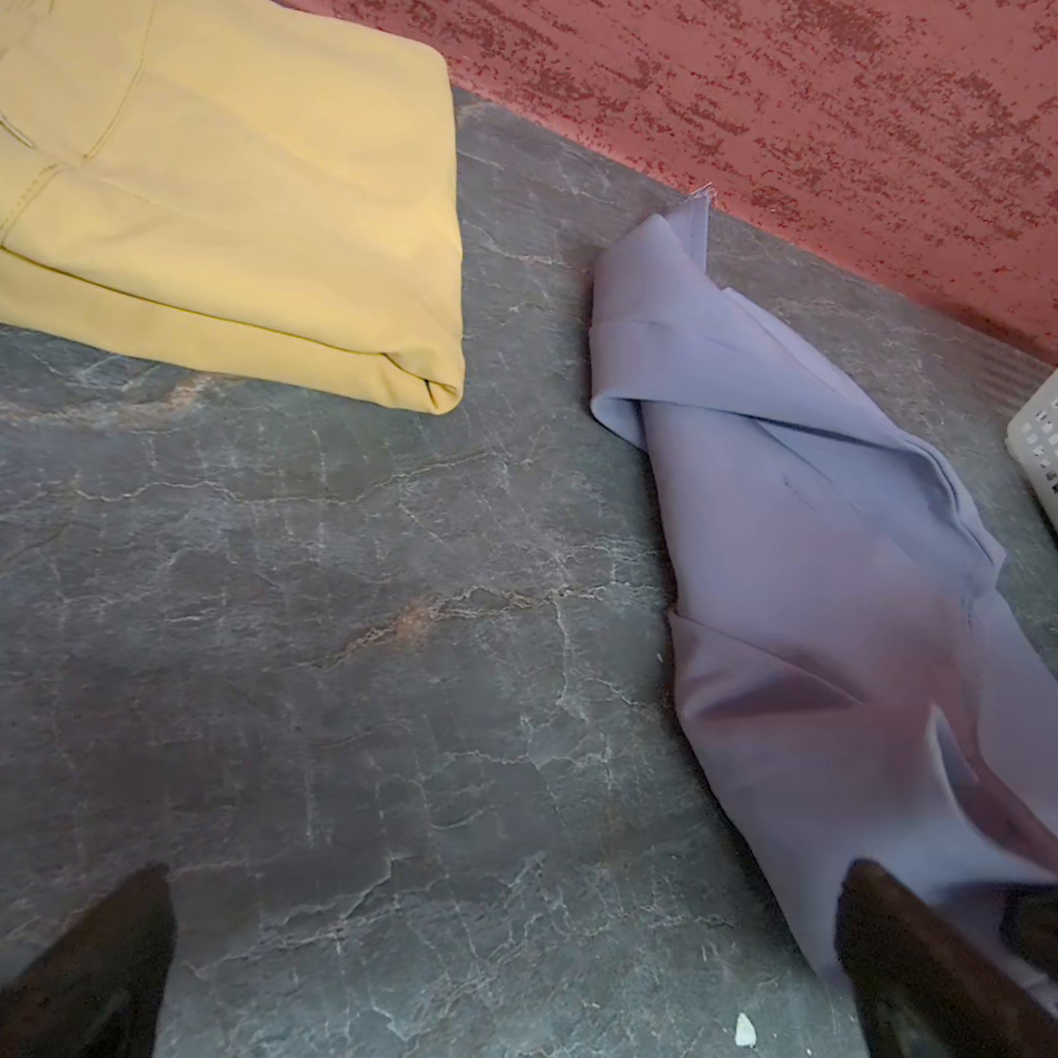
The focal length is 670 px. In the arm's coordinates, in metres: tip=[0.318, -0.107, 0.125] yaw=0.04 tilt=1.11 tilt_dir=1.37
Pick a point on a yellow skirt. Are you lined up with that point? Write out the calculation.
Yellow skirt: pixel (157, 159)
Spot straight below the gripper: (309, 956)
Gap right in the image ≈ -0.101 m
Gap up in the image ≈ 0.239 m
Image right, in the arm's axes = (cos(yaw), sin(yaw)) = (cos(0.04), sin(0.04)) = (0.999, 0.040)
Image up, in the arm's axes = (-sin(yaw), cos(yaw)) = (-0.040, 0.999)
Move = gap right × image right + gap up × image up = -0.101 × (0.999, 0.040) + 0.239 × (-0.040, 0.999) = (-0.110, 0.235) m
Goal = tip + move = (0.318, -0.107) + (-0.110, 0.235) = (0.208, 0.128) m
Distance to move = √((-0.110)² + 0.235²) = 0.259 m
Lined up (within 0.02 m)? 0.259 ≥ 0.02, so no
